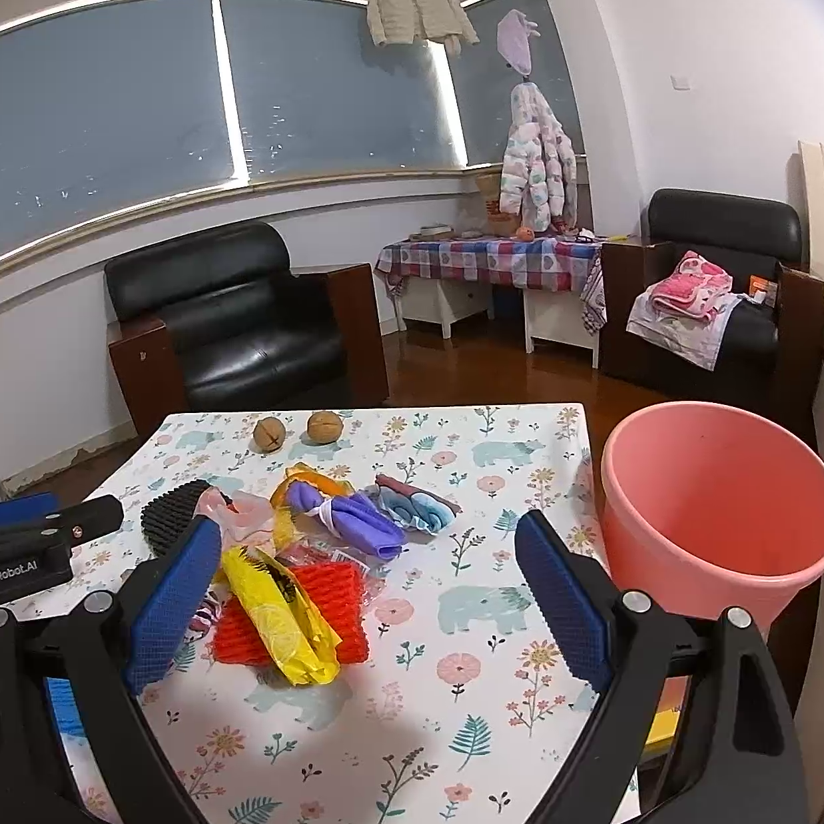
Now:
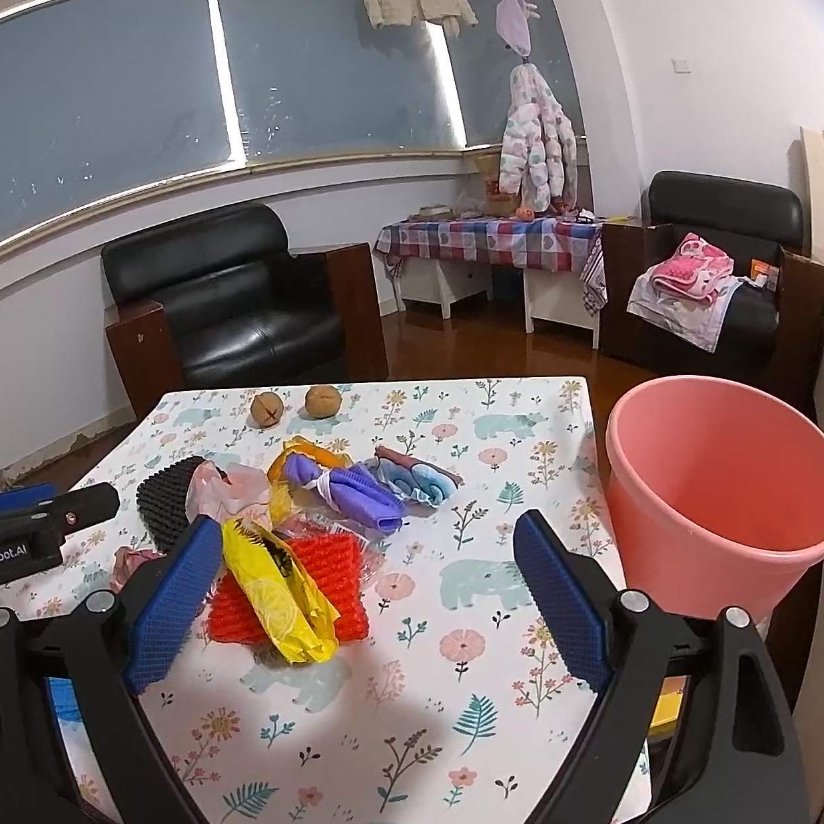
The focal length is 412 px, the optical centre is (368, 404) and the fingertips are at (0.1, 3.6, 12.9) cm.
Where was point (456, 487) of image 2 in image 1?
[454, 515]
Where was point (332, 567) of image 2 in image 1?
[334, 593]
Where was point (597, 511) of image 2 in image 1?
[591, 538]
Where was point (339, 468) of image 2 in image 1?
[340, 496]
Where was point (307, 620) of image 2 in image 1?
[309, 644]
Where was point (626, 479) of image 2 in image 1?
[620, 508]
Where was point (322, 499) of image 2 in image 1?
[323, 526]
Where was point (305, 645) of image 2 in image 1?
[308, 668]
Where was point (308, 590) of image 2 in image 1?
[311, 615]
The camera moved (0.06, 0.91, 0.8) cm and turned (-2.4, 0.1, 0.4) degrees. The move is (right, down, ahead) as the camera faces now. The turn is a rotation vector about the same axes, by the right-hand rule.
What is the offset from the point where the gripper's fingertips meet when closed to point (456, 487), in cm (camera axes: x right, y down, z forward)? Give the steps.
Match in image 1: (454, 515)
Lens distortion: small
Without the rotation = (454, 515) rotated by (2.4, -0.1, -0.4) degrees = (453, 496)
Shift in y = 496 − 487 = 9 px, too small to triangulate
Depth ≈ 27.3 cm
Right of the camera ≈ 6.0 cm
Down from the camera ≈ 5.7 cm
From the fingertips = (right, down, depth) − fingertips = (6.0, 5.7, 27.3) − (0.1, 3.6, 12.9) = (5.9, 2.1, 14.4) cm
Between the fingers? no
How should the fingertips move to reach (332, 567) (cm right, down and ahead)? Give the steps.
Match in image 1: (334, 593)
Lens distortion: small
Without the rotation = (334, 593) rotated by (2.4, -0.1, -0.4) degrees = (335, 573)
Shift in y = 573 − 567 = 6 px, too small to triangulate
Depth ≈ 19.8 cm
Right of the camera ≈ -1.8 cm
Down from the camera ≈ 8.3 cm
From the fingertips = (right, down, depth) − fingertips = (-1.8, 8.3, 19.8) − (0.1, 3.6, 12.9) = (-1.9, 4.7, 6.9) cm
Between the fingers? no
